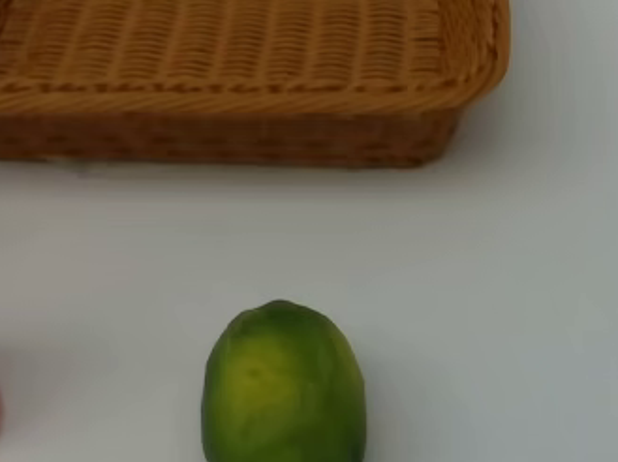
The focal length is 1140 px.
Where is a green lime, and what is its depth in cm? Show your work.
Location: (284, 408)
Endpoints: (201, 411), (365, 411)
Size in pixels = 365 − 201 = 164 px
Real size ≈ 5.6 cm
Depth = focal length × real size / size in pixels = 1140 × 5.6 / 164 = 38.9 cm
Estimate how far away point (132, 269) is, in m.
0.51
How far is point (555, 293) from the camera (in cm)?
50.1
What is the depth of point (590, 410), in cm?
45.8
